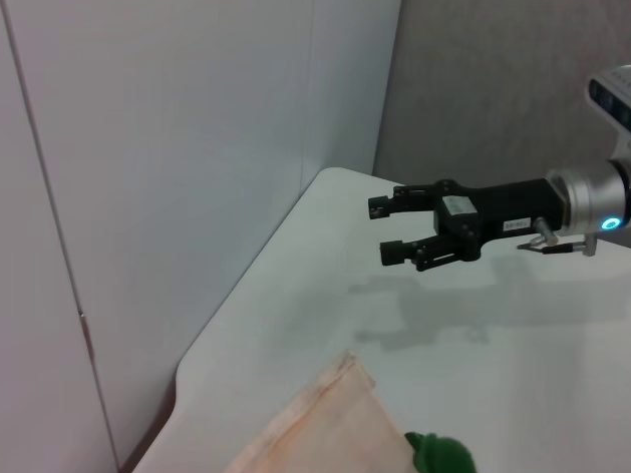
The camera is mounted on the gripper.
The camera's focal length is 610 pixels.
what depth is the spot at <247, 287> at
It's 637 mm away.
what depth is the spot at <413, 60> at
It's 1038 mm away.
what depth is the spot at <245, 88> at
It's 519 mm away.
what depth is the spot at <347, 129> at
It's 894 mm away.
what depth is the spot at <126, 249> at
It's 418 mm away.
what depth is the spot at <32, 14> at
It's 285 mm away.
